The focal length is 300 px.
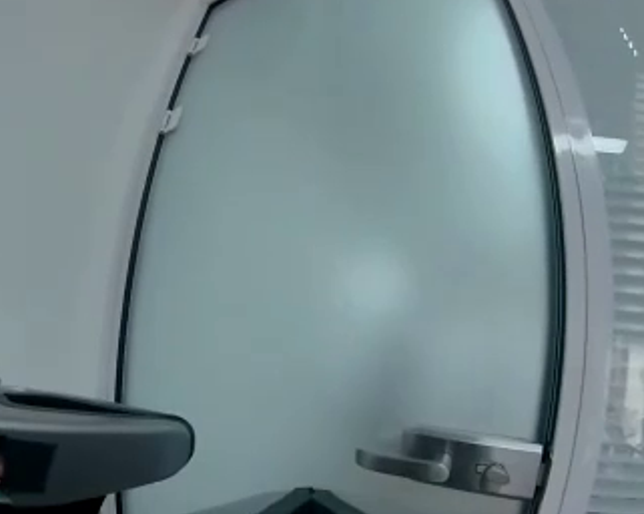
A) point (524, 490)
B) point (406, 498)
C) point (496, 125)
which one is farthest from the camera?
point (496, 125)

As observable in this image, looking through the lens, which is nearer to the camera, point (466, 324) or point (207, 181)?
point (466, 324)

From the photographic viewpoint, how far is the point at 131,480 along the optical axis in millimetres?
80

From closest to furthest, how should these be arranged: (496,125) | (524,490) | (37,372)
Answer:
(524,490) < (496,125) < (37,372)

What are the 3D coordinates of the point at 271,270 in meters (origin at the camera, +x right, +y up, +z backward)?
(-0.083, -0.020, -0.504)

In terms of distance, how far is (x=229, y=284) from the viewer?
53.9 centimetres

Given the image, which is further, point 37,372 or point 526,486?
point 37,372

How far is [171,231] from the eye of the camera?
669 mm

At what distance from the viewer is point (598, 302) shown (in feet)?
0.86

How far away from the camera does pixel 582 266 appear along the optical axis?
0.28m

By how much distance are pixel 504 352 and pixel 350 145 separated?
15.24 inches

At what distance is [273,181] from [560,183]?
440 mm

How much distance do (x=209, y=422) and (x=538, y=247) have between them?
22.86 inches

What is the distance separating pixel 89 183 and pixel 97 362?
0.48 m

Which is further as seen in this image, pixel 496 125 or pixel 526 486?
pixel 496 125

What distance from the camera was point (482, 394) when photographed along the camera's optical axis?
308 mm

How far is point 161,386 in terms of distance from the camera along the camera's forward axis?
54.8cm

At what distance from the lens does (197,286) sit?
0.58 meters

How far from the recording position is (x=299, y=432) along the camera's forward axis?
391mm

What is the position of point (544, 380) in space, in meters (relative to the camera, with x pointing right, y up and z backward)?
(0.258, -0.125, -0.280)

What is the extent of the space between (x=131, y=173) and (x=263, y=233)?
0.51m

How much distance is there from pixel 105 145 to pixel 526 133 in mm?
973

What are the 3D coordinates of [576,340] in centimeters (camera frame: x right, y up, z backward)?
(27.4, -7.1, -26.1)
